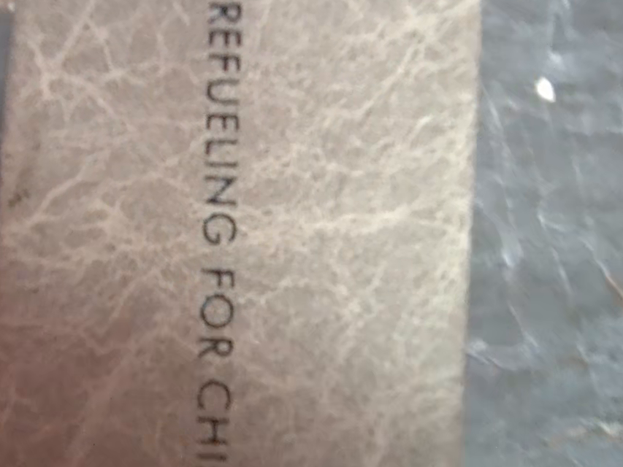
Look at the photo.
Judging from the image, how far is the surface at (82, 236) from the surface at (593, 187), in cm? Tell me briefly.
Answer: 12.3 centimetres or so.
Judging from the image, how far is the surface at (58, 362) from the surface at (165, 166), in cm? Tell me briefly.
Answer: 2.9 centimetres or so.
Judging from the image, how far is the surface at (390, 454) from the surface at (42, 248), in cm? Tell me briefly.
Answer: 5.3 centimetres or so.
